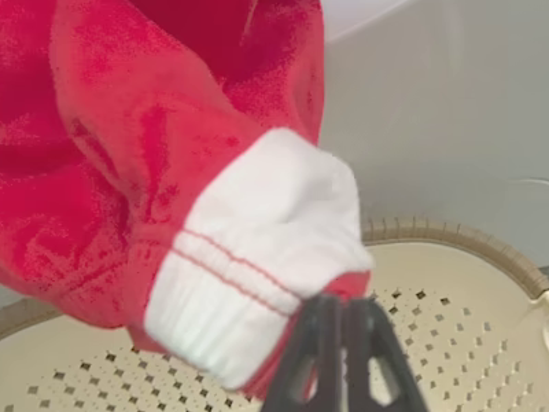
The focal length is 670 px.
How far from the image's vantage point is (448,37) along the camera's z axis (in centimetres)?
24.5

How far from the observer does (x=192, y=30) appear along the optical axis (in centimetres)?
18.6

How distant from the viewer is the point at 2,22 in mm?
159

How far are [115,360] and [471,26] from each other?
0.22 meters

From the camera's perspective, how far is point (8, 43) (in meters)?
0.16

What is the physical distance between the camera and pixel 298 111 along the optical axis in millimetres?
204

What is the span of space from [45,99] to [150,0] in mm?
39

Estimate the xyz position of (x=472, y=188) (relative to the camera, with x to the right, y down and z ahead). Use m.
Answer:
(0.100, -0.008, 0.330)

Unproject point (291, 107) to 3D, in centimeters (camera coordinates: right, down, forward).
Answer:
(0.5, -2.8, 19.7)

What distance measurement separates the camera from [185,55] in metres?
0.15

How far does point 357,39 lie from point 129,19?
0.10 metres

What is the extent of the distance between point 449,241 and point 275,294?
214 millimetres

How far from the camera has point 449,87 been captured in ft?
0.88

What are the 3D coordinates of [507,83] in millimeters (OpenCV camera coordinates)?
(96, -50, 271)

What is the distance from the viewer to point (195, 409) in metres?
0.37

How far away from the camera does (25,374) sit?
29.6 cm
